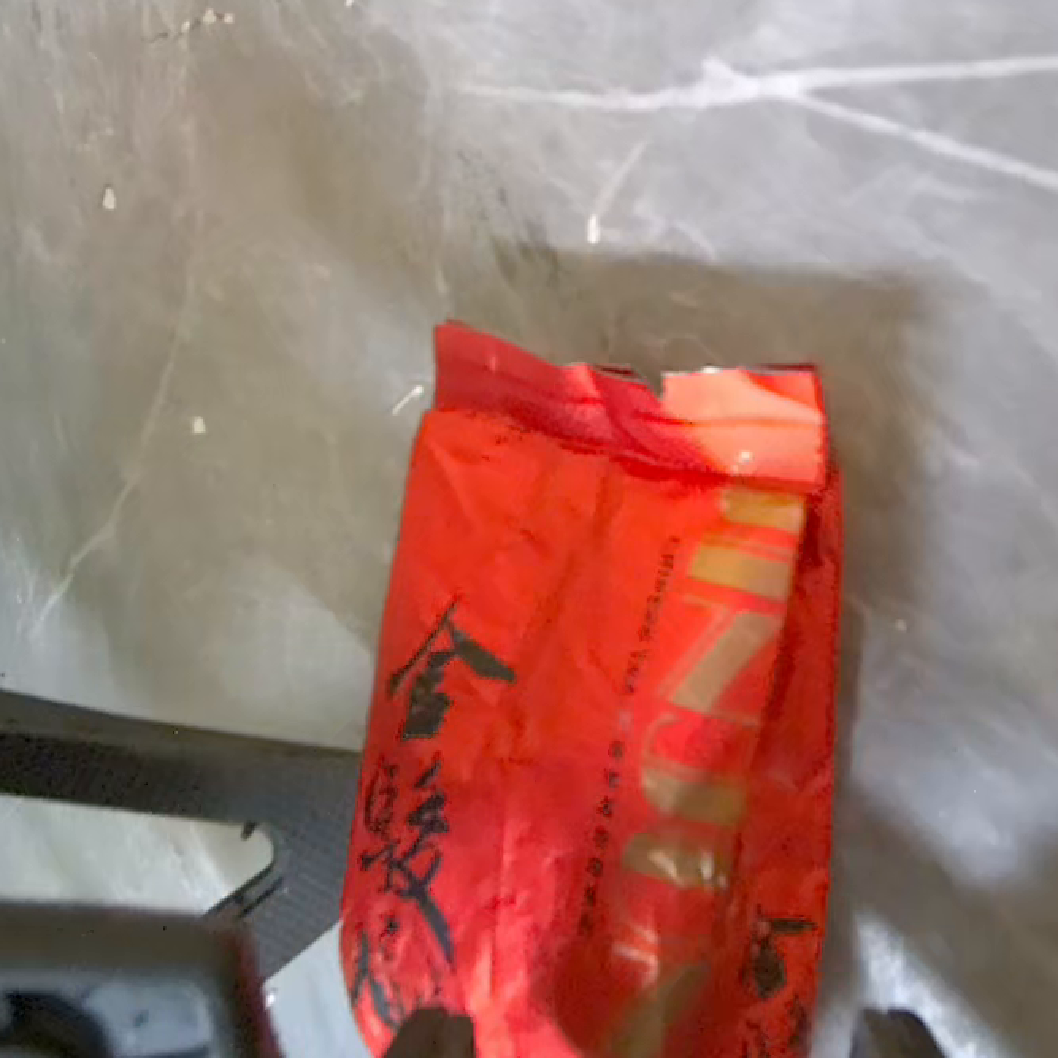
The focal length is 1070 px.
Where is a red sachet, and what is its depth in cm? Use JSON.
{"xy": [594, 819], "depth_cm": 11.2}
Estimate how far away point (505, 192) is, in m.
0.145
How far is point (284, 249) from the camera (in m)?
0.174
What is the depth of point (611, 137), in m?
0.135
